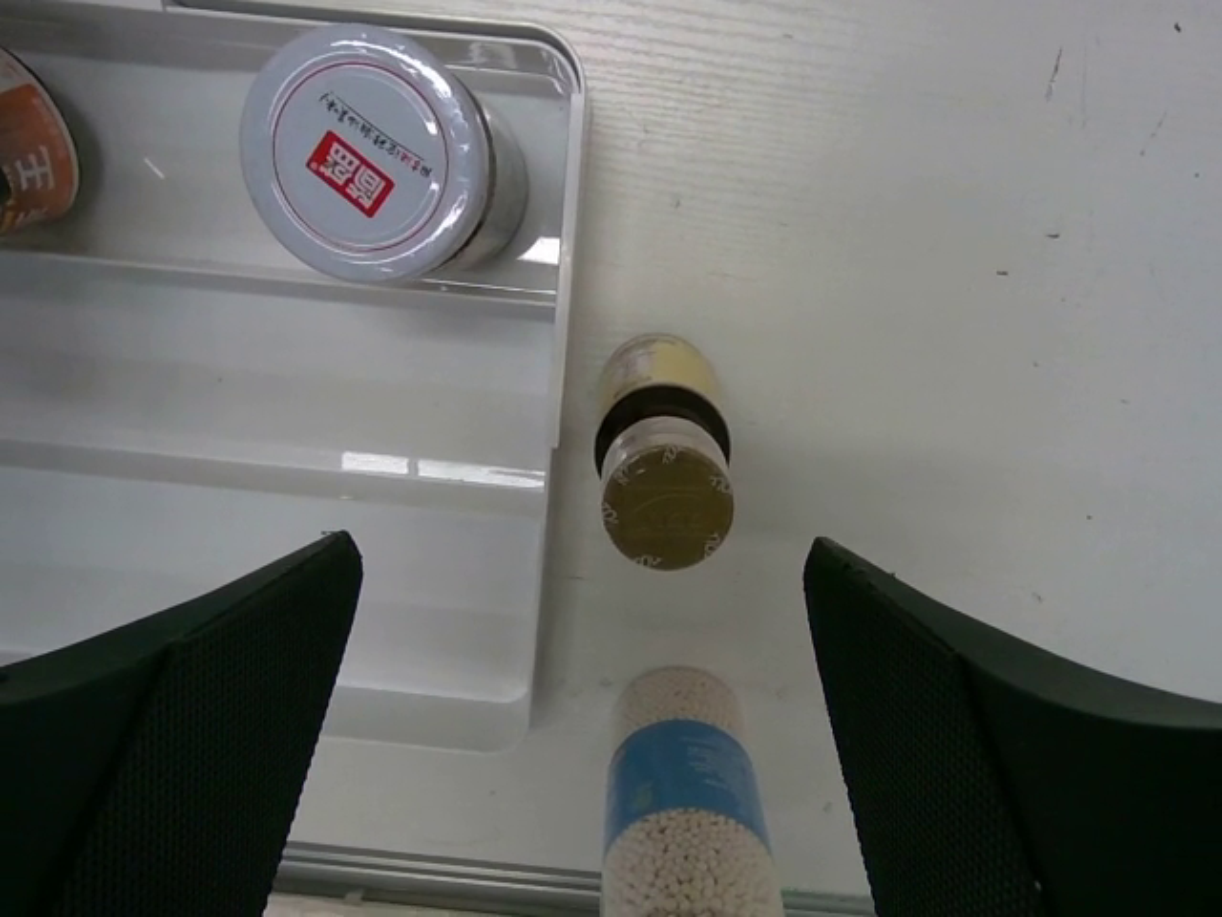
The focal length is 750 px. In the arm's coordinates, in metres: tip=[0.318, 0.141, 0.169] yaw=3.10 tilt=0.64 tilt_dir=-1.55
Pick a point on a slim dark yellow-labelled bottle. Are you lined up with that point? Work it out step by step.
Slim dark yellow-labelled bottle: at (661, 478)
Where the gripper would land if lowered vertically: (614, 414)
Error right in the image ≈ 0.016 m
Error up in the image ≈ 0.012 m (measured parallel to the ground, though from here the point appears below the landing spot)
Image right, in the arm's axes = (cos(yaw), sin(yaw)) = (cos(3.10), sin(3.10)) = (-0.999, 0.042)
Image up, in the arm's axes = (-sin(yaw), cos(yaw)) = (-0.042, -0.999)
Move = error right · image right + error up · image up = 0.016 · (-0.999, 0.042) + 0.012 · (-0.042, -0.999) = (-0.016, -0.011) m
Goal = tip + move = (0.318, 0.141) + (-0.016, -0.011) = (0.302, 0.130) m
Length of the move = √((-0.016)² + (-0.011)²) = 0.019 m
Lined up (within 0.02 m)? 0.019 < 0.02, so yes
